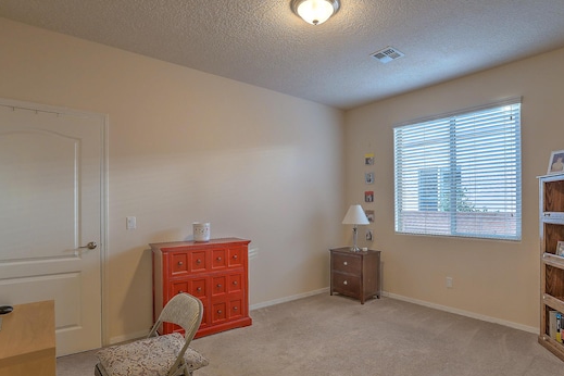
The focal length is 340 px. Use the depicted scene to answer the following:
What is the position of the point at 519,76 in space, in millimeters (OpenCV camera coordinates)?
(2448, -1141, 3386)

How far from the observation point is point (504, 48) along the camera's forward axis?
3131 millimetres

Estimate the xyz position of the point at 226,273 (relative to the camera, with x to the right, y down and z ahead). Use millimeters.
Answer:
(-565, 891, 3559)

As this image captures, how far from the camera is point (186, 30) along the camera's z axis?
10.0ft

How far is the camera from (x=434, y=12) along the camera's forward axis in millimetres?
2617

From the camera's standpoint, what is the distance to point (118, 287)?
10.9 feet

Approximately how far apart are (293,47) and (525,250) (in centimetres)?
308

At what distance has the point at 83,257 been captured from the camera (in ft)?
10.4

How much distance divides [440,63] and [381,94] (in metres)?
1.06

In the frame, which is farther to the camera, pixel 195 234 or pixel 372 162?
pixel 372 162

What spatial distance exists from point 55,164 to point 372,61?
10.1 ft

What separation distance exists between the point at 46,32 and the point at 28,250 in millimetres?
1846

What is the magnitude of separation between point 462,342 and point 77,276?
3.55 metres

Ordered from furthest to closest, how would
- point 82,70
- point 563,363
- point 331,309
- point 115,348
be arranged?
point 331,309, point 82,70, point 563,363, point 115,348

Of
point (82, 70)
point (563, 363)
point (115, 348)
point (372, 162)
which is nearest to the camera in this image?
point (115, 348)

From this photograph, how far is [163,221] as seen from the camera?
11.9 ft

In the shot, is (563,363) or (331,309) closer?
(563,363)

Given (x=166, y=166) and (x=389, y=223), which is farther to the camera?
(x=389, y=223)

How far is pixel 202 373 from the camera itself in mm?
2626

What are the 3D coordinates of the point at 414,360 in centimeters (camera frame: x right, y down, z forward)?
(110, 143, 269)

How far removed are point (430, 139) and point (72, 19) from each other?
3.83 meters

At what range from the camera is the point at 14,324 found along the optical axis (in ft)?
5.42

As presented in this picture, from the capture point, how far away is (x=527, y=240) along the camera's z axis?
328cm
